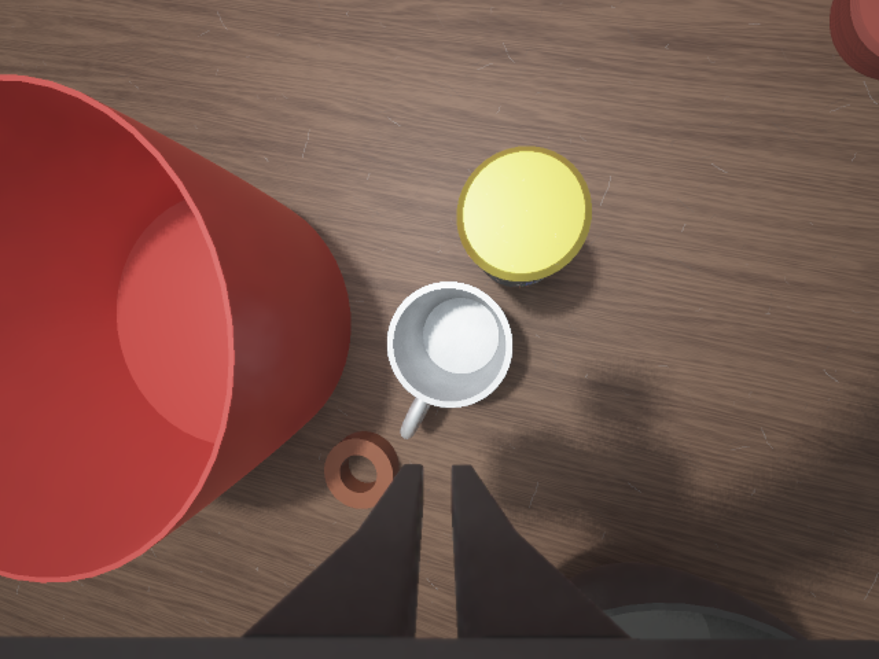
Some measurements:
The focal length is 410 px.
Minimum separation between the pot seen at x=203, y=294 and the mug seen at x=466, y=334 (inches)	1.8 inches
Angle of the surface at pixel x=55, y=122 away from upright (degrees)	3°
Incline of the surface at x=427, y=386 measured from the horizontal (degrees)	85°
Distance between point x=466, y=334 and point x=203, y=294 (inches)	9.2 inches
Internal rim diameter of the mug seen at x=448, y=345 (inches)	2.9 inches
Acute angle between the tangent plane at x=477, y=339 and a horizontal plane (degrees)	0°
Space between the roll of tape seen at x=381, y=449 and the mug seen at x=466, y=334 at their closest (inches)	1.4 inches
